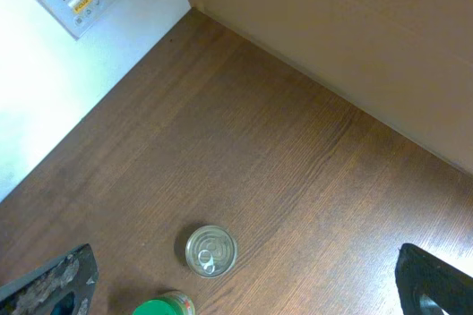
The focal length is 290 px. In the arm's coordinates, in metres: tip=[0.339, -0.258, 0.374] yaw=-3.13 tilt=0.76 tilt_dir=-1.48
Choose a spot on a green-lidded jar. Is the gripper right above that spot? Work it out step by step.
Green-lidded jar: at (174, 302)
Going straight down, the gripper lands at: (267, 253)
Offset right in the image ≈ -0.125 m
Offset up in the image ≈ -0.063 m
Image right, in the arm's axes = (cos(yaw), sin(yaw)) = (cos(-3.13), sin(-3.13)) = (-1.000, -0.012)
Image up, in the arm's axes = (-sin(yaw), cos(yaw)) = (0.012, -1.000)
Move = offset right · image right + offset up · image up = -0.125 · (-1.000, -0.012) + (-0.063) · (0.012, -1.000) = (0.124, 0.065) m
Target = tip + move = (0.339, -0.258) + (0.124, 0.065) = (0.463, -0.193) m
Length of the move = √(0.124² + 0.065²) = 0.140 m
Lined up (within 0.02 m)? 0.140 ≥ 0.02, so no
